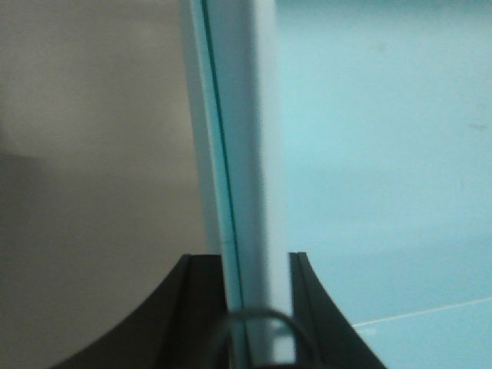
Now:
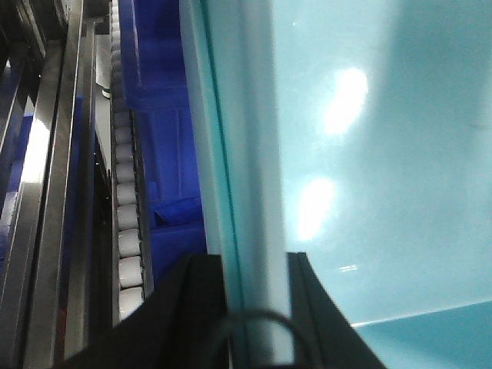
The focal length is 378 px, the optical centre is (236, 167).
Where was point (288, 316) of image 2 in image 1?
[290, 315]
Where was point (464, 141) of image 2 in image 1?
[466, 138]
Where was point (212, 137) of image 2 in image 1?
[212, 132]
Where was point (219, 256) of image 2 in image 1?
on the gripper
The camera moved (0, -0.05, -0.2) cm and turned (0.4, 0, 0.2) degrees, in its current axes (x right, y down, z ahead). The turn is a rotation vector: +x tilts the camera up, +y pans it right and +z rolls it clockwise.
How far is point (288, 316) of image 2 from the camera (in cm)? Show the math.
Match in image 1: (290, 315)
Lens distortion: small
Without the rotation = (290, 315) rotated by (-0.4, 0, -0.2) degrees = (291, 318)
Shift in x = 291 − 288 = 3 px, too small to triangulate
Estimated depth ≈ 8.0 cm
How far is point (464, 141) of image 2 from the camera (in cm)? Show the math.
Match in image 1: (466, 138)
Lens distortion: small
Without the rotation = (466, 138) rotated by (-0.4, 0, -0.2) degrees = (466, 140)
Shift in x = 466 − 464 = 2 px, too small to triangulate
Estimated depth ≈ 22.1 cm
